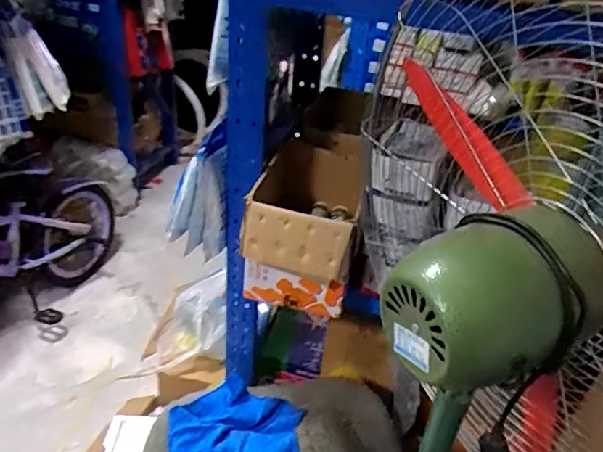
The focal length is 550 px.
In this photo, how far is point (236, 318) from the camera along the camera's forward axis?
1250mm

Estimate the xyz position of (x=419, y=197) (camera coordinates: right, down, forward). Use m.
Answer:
(0.210, -0.051, 0.975)

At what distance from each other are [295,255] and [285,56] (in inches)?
19.96

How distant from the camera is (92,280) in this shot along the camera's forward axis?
2.114m

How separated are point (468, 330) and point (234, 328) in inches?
34.79

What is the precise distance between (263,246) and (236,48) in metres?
0.338

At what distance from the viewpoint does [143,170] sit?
2.473 meters

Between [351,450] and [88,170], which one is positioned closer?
[351,450]

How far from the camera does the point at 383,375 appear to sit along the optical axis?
133.5 centimetres

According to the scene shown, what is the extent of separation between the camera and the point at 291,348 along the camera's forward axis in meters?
1.496

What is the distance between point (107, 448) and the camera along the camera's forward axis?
4.543 feet

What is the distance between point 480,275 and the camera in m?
0.449

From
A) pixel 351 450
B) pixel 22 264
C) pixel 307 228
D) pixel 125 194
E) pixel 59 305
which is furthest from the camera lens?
pixel 125 194

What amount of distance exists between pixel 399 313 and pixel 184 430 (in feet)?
2.537

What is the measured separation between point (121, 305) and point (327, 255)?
1.373 meters

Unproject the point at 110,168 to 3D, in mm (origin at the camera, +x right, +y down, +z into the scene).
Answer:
(-779, -234, 2236)

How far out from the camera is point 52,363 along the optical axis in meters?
1.793

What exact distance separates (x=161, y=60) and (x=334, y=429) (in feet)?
5.571

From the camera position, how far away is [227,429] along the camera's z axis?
1147 mm

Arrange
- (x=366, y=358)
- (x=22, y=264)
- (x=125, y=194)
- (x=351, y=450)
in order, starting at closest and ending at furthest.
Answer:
(x=351, y=450), (x=366, y=358), (x=22, y=264), (x=125, y=194)

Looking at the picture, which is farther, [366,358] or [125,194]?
[125,194]

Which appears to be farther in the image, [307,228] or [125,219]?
[125,219]

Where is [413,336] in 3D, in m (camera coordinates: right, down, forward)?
(0.104, 0.102, 0.506)
